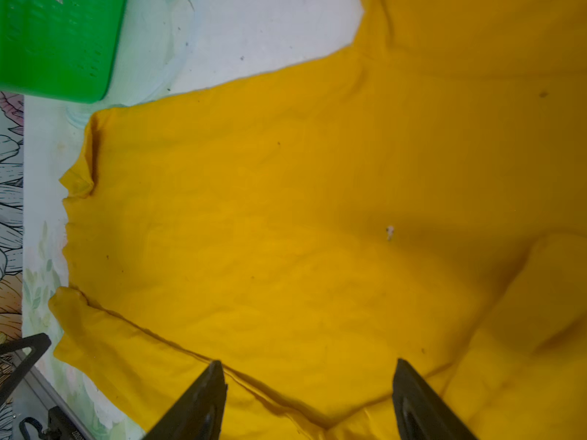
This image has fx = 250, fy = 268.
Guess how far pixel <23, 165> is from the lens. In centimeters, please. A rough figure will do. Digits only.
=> 46
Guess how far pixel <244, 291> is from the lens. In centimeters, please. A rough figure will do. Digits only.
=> 20
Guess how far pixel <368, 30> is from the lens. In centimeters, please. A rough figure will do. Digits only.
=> 15
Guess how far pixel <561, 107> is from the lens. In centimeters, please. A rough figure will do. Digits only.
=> 10
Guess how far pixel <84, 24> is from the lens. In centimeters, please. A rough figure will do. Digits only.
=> 26
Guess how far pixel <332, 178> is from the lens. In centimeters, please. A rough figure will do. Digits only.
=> 16
